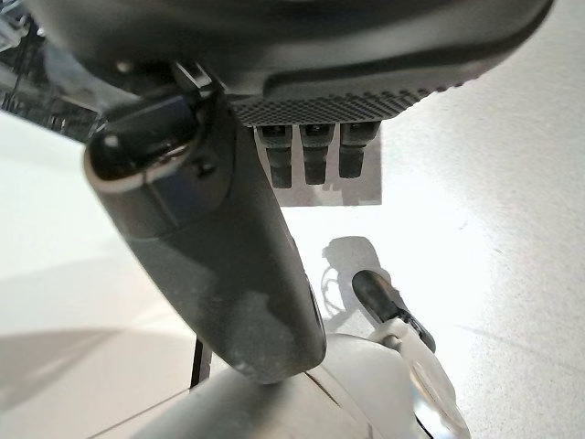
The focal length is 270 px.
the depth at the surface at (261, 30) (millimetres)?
40 millimetres
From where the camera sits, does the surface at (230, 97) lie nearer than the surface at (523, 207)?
yes
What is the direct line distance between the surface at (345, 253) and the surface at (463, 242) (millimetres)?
245 millimetres
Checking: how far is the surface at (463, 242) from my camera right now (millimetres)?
576 millimetres
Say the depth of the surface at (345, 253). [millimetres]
658 millimetres
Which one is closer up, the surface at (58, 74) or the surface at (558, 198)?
the surface at (58, 74)
